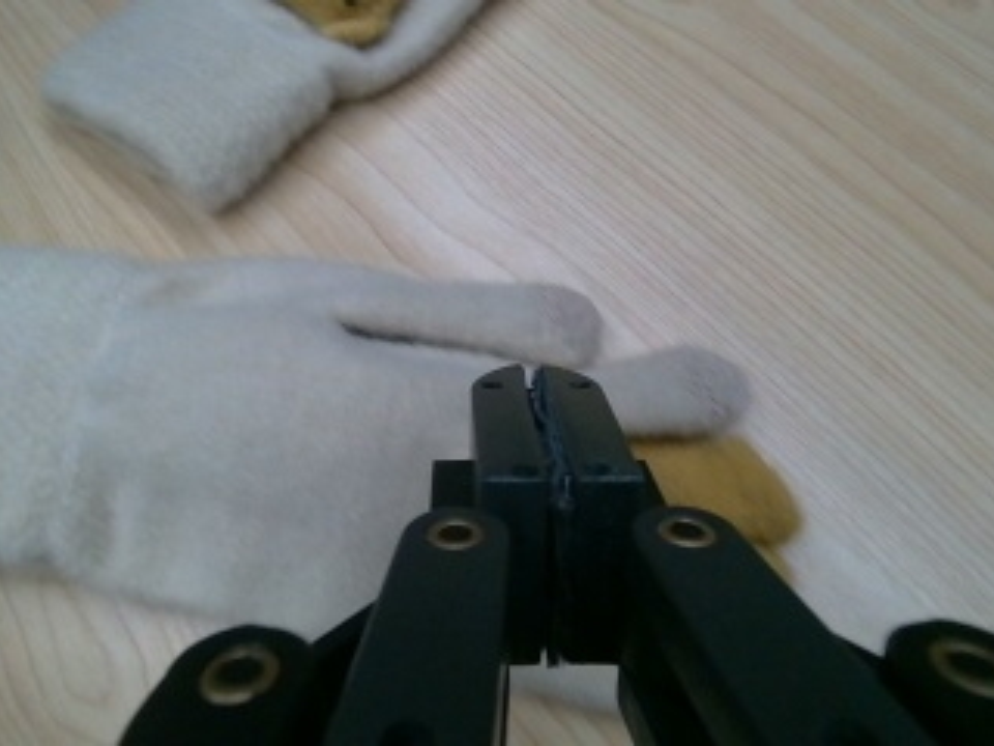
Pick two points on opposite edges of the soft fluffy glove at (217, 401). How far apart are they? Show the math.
Actual size ≈ 8.0 cm
Opposite edges: (197, 609), (232, 262)
Size in the image = sqrt((232 - 197)^2 + (609 - 262)^2) = 349 px
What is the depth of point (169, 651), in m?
0.142
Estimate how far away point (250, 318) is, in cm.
15.3
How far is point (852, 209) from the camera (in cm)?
18.3
